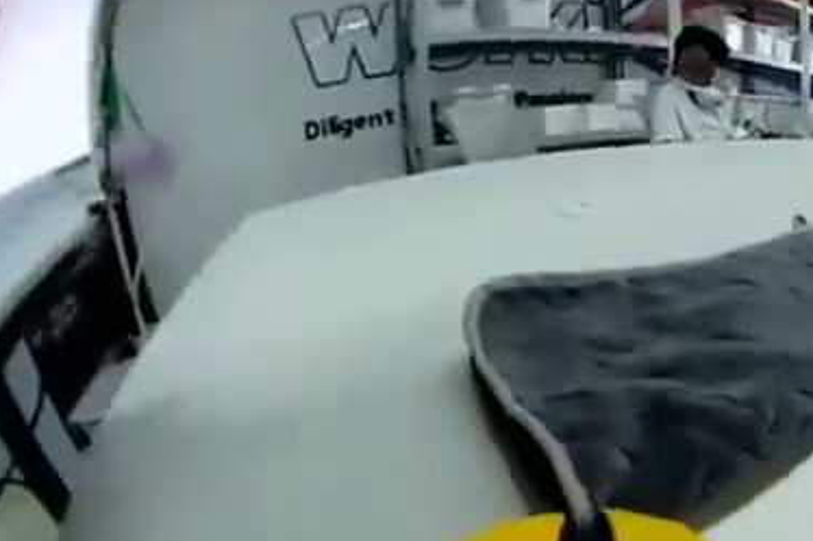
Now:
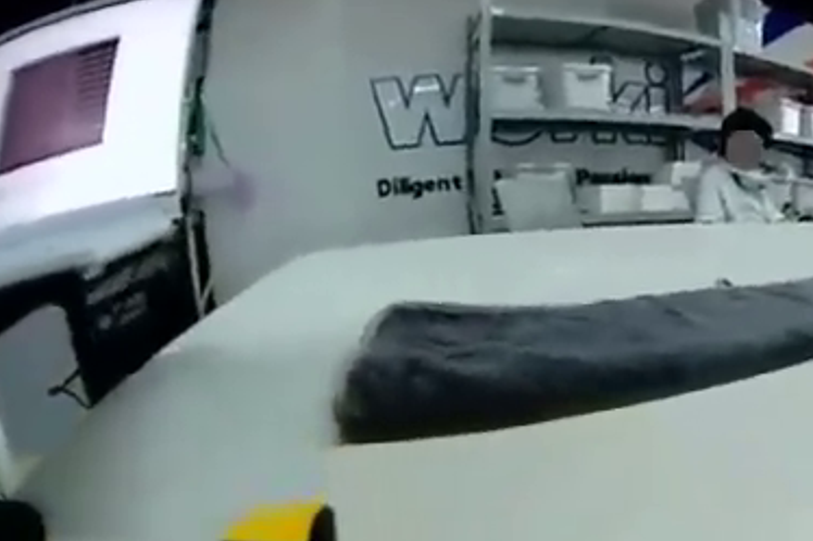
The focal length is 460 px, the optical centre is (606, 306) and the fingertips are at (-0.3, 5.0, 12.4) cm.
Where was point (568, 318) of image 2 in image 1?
[725, 282]
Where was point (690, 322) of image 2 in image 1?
out of view
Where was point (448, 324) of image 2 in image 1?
[578, 308]
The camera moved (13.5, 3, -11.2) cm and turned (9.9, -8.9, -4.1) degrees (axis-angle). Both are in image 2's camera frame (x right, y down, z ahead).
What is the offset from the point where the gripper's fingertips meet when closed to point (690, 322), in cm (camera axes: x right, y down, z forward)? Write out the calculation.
Match in image 1: out of view, so can't triangulate
Estimated depth ≈ 36.2 cm
Right of the camera = (x - centre x) · depth / focal length = (690 - 606) · 36.2 / 460 = 6.6 cm
Down from the camera = (y - centre y) · depth / focal length = (322 - 306) · 36.2 / 460 = 1.3 cm
Offset = (right, down, depth) - fingertips = (6.6, 1.3, 36.2) - (-0.3, 5.0, 12.4) = (6.9, -3.7, 23.8) cm
If I closed now, would that point be between the fingertips? no
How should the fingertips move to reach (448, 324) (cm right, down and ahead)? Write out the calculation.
Match in image 1: (578, 308)
Lens distortion: small
Without the rotation = (578, 308) rotated by (-9.9, 8.9, 4.1) degrees = (647, 389)
Disparity in x = 647 - 448 = 199 px
Pixels from centre = 647 - 606 = 41 px
Depth = (focal length · move right - pixels from centre · move ahead) / disparity = (460 · 13.5 - 41 · (-11.2)) / 199 = (6210 - (-459.2)) / 199 = 6669.2 / 199 = 33.5 cm
Right of the camera ≈ -12.0 cm
Down from the camera ≈ 1.4 cm
Offset = (right, down, depth) - fingertips = (-12.0, 1.4, 33.5) - (-0.3, 5.0, 12.4) = (-11.7, -3.6, 21.1) cm
If I closed now, would that point be between the fingertips? no
